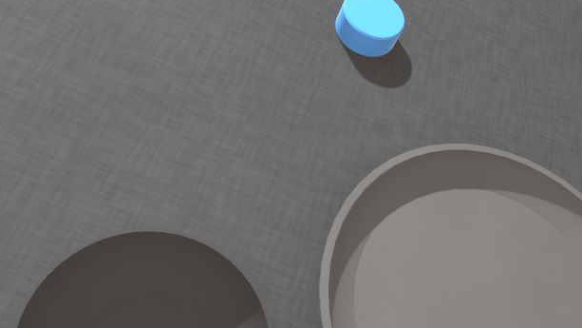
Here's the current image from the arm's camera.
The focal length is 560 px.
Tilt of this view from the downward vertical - 33°
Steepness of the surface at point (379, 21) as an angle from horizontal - 0°
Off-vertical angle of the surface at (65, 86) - 90°
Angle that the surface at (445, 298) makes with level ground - 0°
